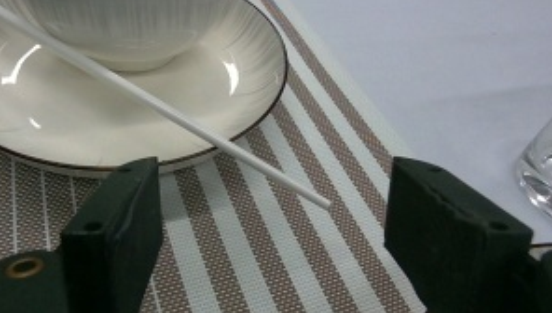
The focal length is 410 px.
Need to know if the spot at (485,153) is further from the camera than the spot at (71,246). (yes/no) Yes
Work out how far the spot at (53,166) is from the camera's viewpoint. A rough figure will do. Approx. 16 centimetres
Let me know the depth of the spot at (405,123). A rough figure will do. Approx. 27 centimetres
